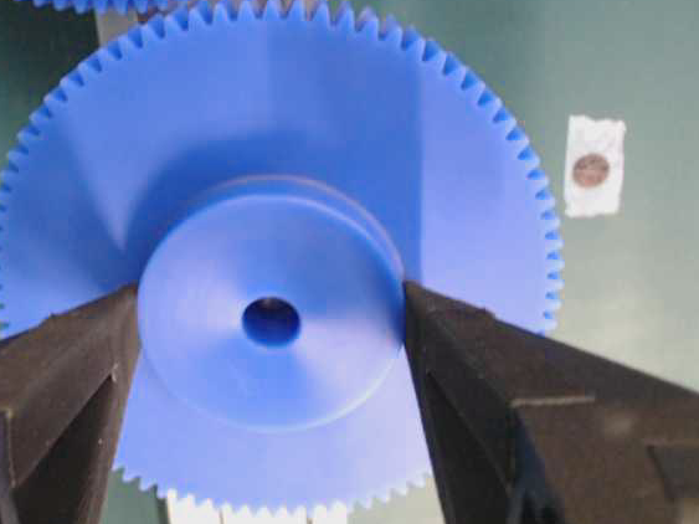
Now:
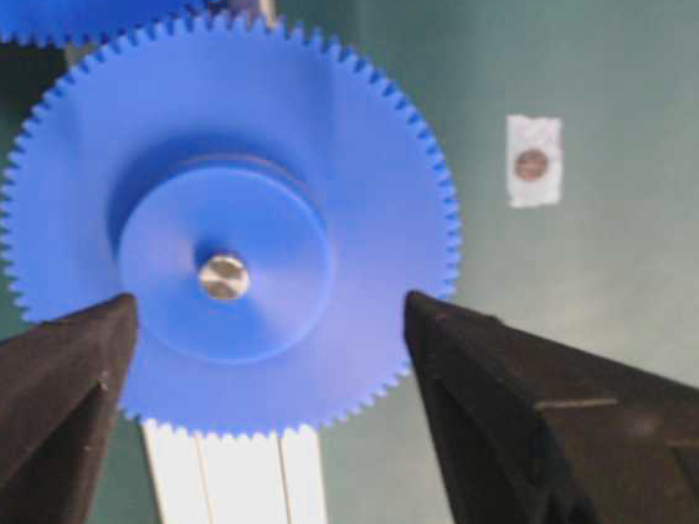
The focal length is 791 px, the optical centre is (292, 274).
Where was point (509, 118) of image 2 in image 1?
[571, 119]
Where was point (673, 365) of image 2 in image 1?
out of view
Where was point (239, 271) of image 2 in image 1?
moved
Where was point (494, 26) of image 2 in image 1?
[562, 17]
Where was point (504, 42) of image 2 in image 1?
[571, 35]
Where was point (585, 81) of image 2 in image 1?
[656, 81]
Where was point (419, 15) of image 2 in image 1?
[479, 2]
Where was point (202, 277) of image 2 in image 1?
moved
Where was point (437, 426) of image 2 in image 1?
on the gripper
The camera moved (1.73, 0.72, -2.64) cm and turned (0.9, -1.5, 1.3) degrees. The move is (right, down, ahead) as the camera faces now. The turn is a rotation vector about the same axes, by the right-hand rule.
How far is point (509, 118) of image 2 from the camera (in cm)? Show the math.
In image 1: (571, 119)
Lens distortion: small
Corrected for the turn = (571, 119) rotated by (-0.9, 1.5, -1.3) degrees = (590, 124)
Shift in x = 590 − 509 = 81 px
Pixels from centre = 590 − 292 = 298 px
Depth = (focal length × move right − pixels from centre × move ahead) / shift = (791 × 1.73 − 298 × (-2.64)) / 81 = (1368.43 − (-786.72)) / 81 = 2155.15 / 81 = 26.6 cm
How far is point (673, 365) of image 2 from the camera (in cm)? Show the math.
In image 1: out of view, so can't triangulate
Depth by eye ≈ 30.4 cm
